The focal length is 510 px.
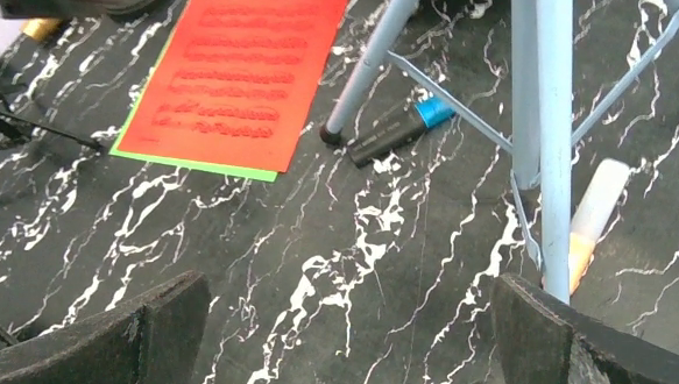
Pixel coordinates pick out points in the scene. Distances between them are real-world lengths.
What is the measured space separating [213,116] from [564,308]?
48.8 centimetres

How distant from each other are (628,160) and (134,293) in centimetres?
44.9

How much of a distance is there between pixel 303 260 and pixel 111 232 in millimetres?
214

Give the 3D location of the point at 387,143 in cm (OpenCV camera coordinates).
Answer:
(4.4, -4.3, 45.5)

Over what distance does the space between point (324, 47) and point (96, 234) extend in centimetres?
30.3

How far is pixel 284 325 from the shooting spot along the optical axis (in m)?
0.418

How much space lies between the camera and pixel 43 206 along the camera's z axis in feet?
1.851

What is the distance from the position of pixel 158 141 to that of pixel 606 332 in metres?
0.529

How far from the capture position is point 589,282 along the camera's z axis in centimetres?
36.0

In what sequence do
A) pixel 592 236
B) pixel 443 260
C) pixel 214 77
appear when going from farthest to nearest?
pixel 214 77
pixel 443 260
pixel 592 236

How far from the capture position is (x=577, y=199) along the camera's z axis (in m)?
0.390

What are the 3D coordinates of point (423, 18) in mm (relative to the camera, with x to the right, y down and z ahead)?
(87, -178, 524)

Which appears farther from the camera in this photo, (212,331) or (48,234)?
(48,234)

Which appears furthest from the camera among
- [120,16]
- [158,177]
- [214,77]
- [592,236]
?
[120,16]

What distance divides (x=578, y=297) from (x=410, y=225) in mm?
143

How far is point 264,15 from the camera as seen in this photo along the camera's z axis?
59.5cm

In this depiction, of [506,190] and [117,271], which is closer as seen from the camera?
[506,190]

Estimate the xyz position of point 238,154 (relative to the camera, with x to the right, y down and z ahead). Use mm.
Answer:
(-100, -37, 515)

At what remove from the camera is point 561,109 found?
20.2 cm

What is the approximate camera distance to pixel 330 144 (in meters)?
0.486

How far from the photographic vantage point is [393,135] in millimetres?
455

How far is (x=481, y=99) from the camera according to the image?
45.9cm

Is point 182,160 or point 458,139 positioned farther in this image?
point 182,160
